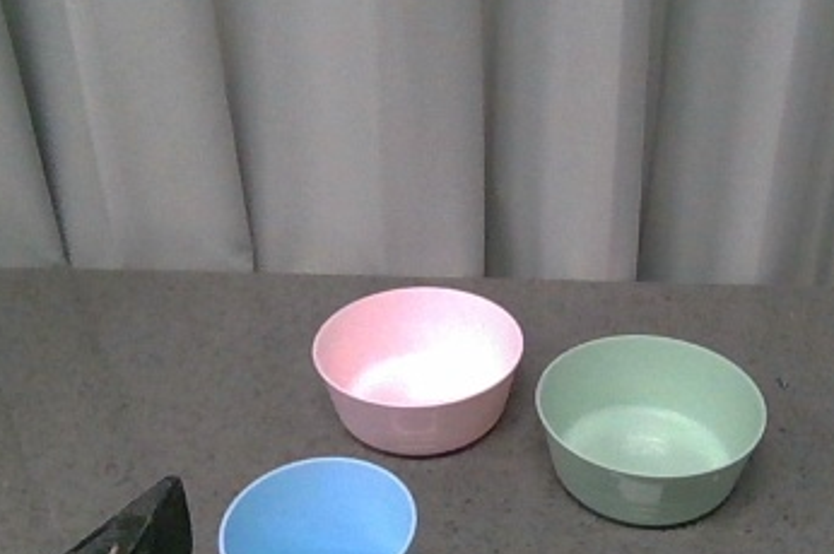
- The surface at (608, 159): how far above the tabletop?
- 9.5 centimetres.
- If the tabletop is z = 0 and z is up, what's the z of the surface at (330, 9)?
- 19.7 centimetres.
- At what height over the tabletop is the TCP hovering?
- 27.9 centimetres.
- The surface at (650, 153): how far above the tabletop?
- 8.9 centimetres.
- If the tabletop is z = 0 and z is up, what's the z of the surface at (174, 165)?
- 9.2 centimetres.
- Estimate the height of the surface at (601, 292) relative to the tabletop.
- 0.0 centimetres.
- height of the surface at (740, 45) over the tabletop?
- 16.7 centimetres.
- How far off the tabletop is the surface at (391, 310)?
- 3.8 centimetres.
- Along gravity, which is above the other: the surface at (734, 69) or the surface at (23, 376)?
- The surface at (734, 69).
